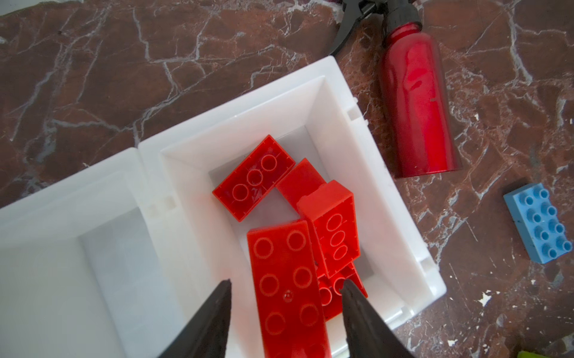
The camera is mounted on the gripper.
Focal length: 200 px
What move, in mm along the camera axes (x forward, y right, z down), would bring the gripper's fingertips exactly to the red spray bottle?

(64, 100, -127)

